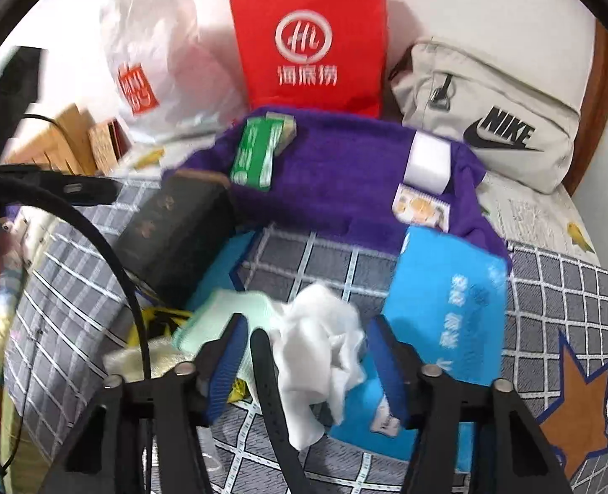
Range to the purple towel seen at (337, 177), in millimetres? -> Roughly 296 millimetres from the viewpoint.
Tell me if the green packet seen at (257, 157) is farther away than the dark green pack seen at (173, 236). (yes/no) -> Yes
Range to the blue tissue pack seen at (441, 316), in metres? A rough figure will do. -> It's roughly 0.13 metres from the lens.
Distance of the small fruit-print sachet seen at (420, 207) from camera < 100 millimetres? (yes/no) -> No
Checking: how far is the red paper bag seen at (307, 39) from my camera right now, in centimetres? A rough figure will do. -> Looks like 28 centimetres.
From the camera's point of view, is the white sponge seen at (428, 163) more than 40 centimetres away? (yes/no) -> No
